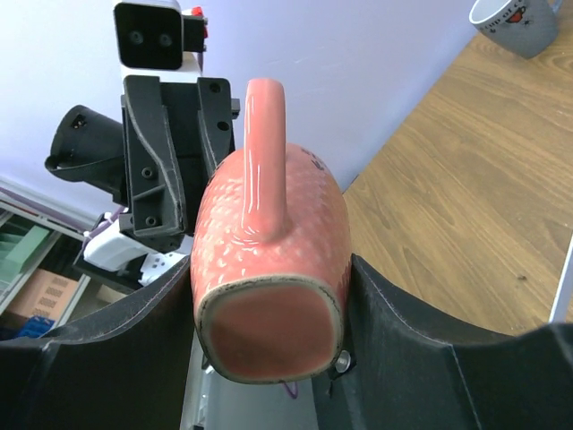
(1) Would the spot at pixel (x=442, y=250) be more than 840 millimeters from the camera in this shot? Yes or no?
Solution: no
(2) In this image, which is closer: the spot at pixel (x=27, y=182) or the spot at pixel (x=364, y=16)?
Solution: the spot at pixel (x=364, y=16)
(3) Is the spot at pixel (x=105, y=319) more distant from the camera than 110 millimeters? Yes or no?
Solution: no
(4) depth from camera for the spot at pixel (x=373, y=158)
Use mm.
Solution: 672 millimeters
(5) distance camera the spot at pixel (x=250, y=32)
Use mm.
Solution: 592 millimeters
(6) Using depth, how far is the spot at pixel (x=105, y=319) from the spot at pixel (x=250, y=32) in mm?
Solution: 611 millimeters
